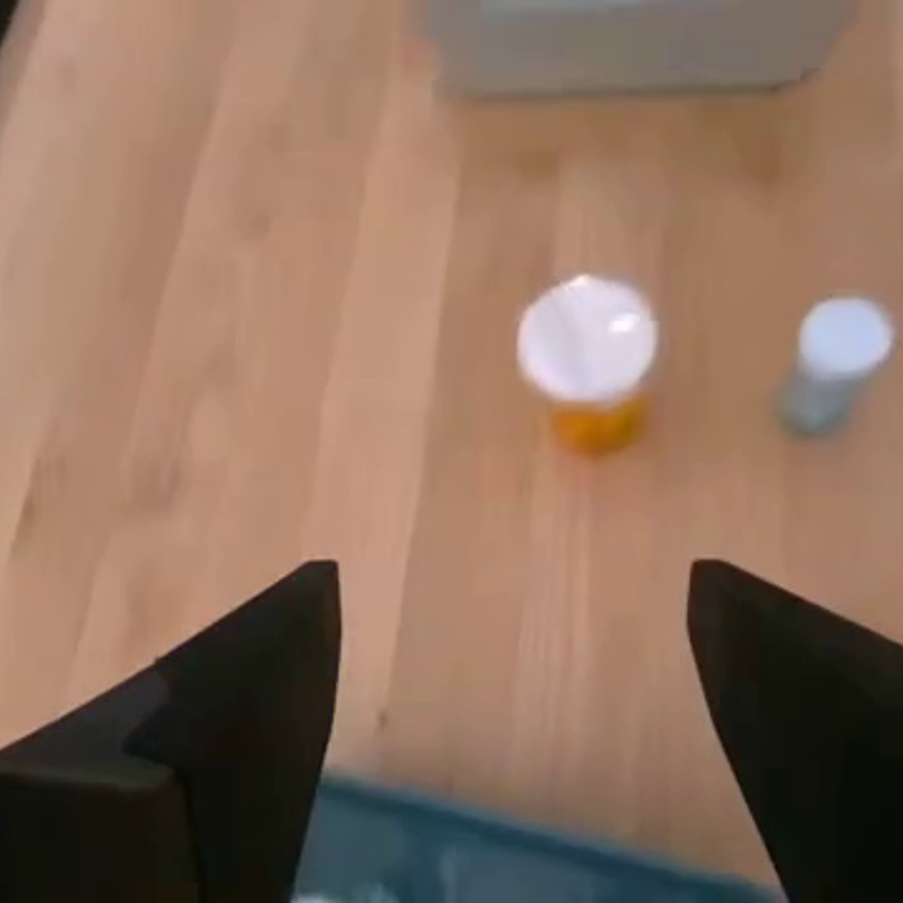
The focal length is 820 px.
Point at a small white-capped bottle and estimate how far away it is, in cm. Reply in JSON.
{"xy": [849, 337], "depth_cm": 25.0}
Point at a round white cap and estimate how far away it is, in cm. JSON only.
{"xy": [585, 329], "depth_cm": 26.6}
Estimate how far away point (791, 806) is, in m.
0.081
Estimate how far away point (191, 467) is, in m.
0.358
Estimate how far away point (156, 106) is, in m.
0.437
